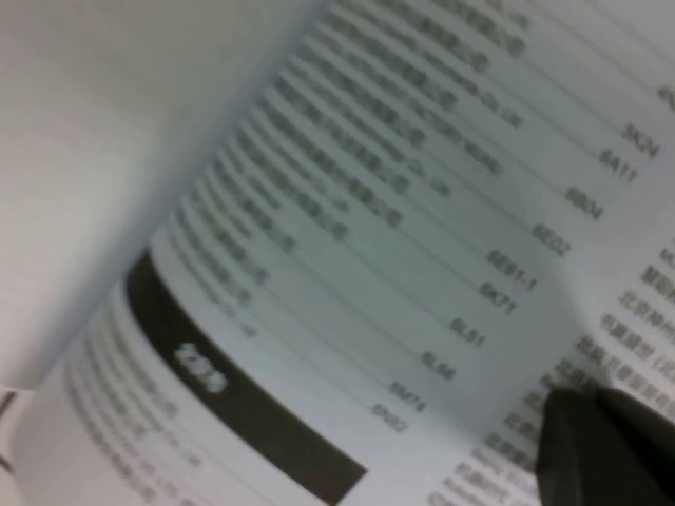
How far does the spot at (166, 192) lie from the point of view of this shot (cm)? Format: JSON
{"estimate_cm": 17.7}
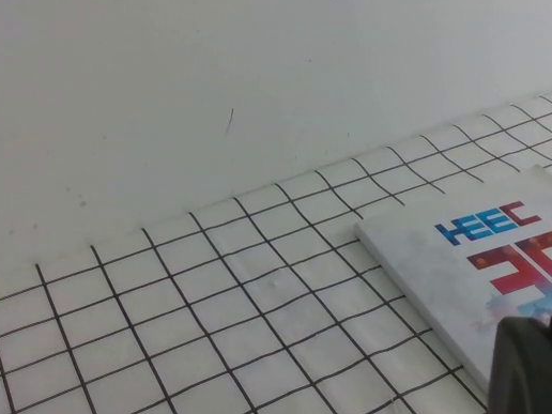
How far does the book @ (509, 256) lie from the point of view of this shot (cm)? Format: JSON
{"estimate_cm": 56.7}
